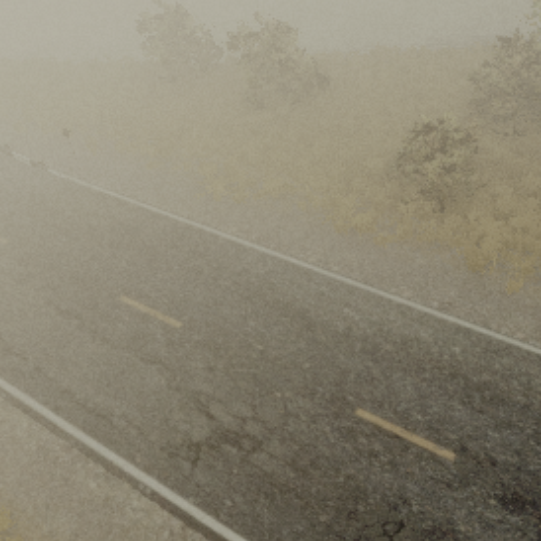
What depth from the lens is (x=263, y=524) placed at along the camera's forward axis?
1148 cm

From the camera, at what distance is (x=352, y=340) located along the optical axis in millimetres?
14788

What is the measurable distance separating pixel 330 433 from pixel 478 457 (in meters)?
2.96

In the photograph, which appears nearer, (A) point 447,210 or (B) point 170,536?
(B) point 170,536

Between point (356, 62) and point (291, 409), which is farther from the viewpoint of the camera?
point (356, 62)

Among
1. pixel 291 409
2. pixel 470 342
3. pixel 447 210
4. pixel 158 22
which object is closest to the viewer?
pixel 291 409

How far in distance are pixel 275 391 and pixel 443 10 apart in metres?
25.0

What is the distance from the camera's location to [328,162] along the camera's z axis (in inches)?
856

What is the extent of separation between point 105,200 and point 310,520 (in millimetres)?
13515

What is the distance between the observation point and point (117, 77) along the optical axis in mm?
28470

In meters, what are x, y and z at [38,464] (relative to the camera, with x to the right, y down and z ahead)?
(-5.02, 4.27, 13.49)

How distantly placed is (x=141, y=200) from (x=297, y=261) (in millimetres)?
6563

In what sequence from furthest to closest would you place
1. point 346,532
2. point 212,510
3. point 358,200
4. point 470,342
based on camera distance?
point 358,200
point 470,342
point 212,510
point 346,532

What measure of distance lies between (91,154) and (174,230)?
268 inches

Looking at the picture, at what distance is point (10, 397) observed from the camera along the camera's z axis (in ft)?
49.2

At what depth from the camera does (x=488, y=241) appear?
16.4m

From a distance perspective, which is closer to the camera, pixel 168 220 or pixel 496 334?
pixel 496 334

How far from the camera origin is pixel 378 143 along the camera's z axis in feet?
73.9

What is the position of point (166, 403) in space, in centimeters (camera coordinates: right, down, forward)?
(-232, 305, 1404)

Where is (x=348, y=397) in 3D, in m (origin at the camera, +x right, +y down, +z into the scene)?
(1.71, 2.80, 13.44)

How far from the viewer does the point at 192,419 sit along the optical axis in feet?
44.6

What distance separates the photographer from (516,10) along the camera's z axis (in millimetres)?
30675
